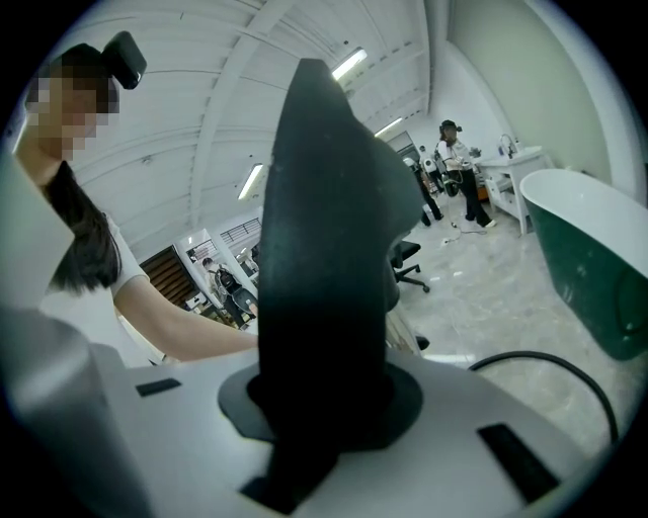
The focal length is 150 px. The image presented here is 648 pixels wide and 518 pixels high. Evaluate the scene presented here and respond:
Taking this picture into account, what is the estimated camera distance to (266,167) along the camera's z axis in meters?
3.094

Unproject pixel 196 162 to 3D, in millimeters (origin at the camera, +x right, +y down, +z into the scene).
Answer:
(-1837, -1420, 1575)

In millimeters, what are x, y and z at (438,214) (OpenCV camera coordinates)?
(2164, -887, 2464)

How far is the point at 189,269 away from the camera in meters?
3.155

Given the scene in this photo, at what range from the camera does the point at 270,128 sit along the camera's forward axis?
1992 millimetres

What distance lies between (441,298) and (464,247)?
86.1 centimetres

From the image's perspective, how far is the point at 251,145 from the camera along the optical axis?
6.944 feet

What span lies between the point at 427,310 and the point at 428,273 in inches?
20.82

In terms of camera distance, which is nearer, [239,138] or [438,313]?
[438,313]

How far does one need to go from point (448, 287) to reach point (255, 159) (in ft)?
12.009

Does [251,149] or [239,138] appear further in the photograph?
[251,149]

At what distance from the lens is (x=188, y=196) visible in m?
2.184

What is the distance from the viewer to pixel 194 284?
324.1 centimetres

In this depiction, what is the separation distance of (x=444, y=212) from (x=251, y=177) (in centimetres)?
390.2

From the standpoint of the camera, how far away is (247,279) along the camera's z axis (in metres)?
3.781

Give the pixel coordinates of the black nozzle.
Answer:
[329, 254]

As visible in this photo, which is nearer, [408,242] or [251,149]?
[408,242]

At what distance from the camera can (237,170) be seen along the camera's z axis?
2.556 m
